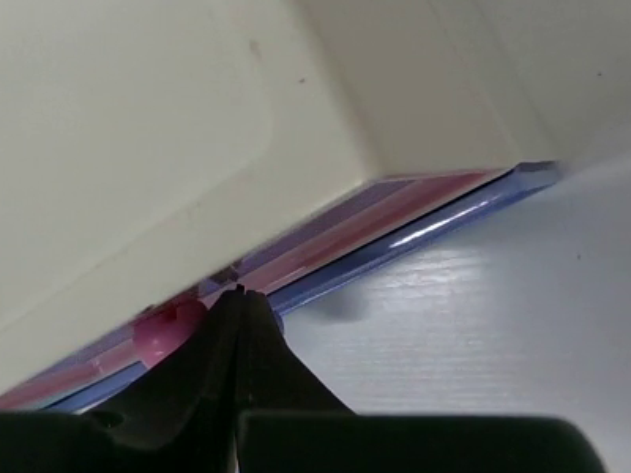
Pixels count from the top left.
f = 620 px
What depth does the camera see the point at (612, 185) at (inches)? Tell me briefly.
From where the picture was taken, the point at (612, 185) is about 8.0 in away.
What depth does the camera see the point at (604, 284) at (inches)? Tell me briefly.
From where the picture was taken, the point at (604, 284) is about 8.2 in away.
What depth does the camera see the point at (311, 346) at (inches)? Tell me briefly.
From where the picture was taken, the point at (311, 346) is about 10.3 in away.
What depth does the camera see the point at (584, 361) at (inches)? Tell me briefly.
From where the picture was taken, the point at (584, 361) is about 8.4 in away.
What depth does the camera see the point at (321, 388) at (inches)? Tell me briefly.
From where the picture was taken, the point at (321, 388) is about 3.4 in away.
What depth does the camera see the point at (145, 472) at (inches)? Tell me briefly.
From where the picture was taken, the point at (145, 472) is about 1.8 in away.
